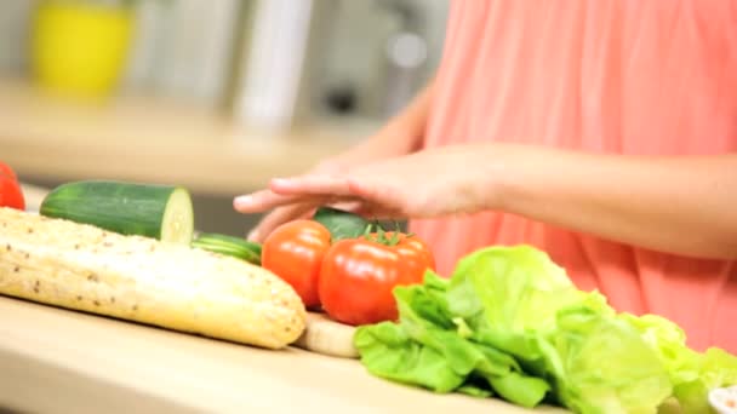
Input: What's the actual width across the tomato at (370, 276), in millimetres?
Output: Around 78 mm
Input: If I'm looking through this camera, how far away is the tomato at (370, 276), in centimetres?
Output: Around 129.8 cm
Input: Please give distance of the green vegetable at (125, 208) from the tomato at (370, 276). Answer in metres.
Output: Around 0.181 m
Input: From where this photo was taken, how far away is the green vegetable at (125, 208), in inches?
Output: Around 53.3 in
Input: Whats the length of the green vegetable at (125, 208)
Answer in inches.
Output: Around 4.0 in
